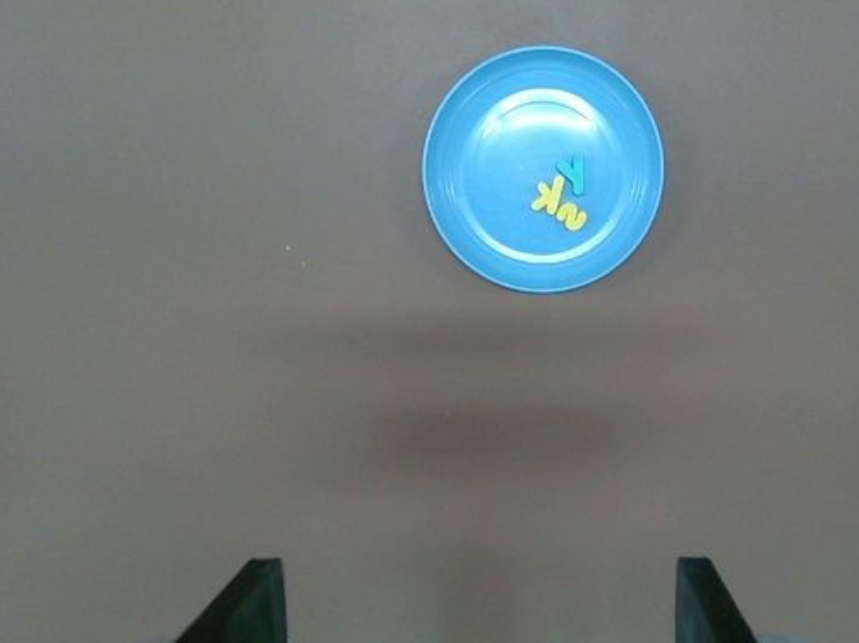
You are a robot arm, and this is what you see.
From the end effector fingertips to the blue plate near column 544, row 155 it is 442mm.
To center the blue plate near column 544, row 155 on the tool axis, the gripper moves 26mm right and 166mm up.
